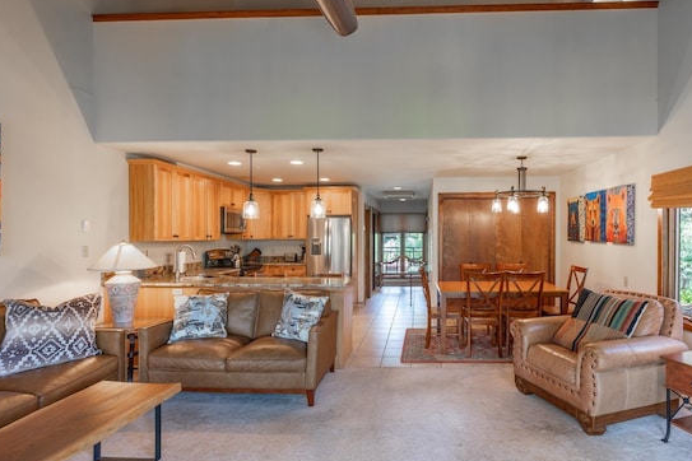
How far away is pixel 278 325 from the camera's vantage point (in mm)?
3957

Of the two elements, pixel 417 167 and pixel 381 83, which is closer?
pixel 381 83

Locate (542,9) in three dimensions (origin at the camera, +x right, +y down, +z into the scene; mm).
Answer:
(1771, -1994, 3908)

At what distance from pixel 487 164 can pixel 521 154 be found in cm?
80

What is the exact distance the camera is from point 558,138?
13.0ft

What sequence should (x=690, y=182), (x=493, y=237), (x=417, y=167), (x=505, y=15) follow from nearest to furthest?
(x=690, y=182), (x=505, y=15), (x=417, y=167), (x=493, y=237)

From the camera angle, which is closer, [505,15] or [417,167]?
[505,15]

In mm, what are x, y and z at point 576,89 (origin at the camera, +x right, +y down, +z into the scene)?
(2067, -1262, 3884)

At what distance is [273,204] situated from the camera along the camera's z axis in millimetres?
8156

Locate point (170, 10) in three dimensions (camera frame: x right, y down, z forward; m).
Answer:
(-2.18, -2.74, 5.57)

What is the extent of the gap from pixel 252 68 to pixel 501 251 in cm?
477

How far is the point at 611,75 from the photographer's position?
12.6ft

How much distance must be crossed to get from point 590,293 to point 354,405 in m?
2.22

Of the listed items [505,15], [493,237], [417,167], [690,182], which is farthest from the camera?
[493,237]

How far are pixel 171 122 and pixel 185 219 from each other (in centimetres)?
158

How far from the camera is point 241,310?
415 centimetres

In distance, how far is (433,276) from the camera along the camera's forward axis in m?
7.33

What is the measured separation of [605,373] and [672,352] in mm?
546

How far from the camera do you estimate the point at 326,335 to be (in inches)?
154

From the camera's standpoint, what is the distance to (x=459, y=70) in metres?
4.00

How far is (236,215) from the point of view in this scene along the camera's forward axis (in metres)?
7.03

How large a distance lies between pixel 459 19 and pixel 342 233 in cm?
432
